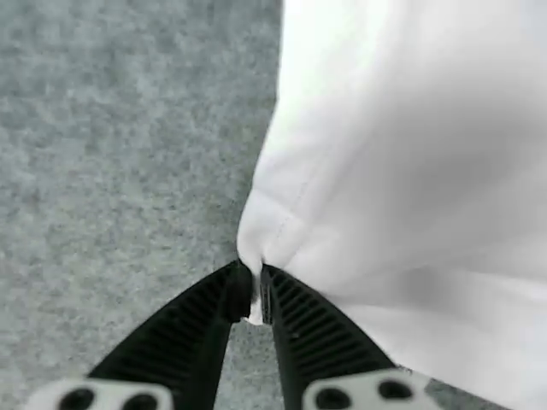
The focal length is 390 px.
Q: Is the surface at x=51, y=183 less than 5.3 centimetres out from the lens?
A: No.
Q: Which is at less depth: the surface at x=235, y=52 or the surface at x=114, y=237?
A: The surface at x=235, y=52.
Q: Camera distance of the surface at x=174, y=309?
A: Roughly 9.9 centimetres.
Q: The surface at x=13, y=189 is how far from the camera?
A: Roughly 10.1 centimetres.
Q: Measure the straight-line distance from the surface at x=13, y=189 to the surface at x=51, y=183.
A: Roughly 1.1 centimetres.
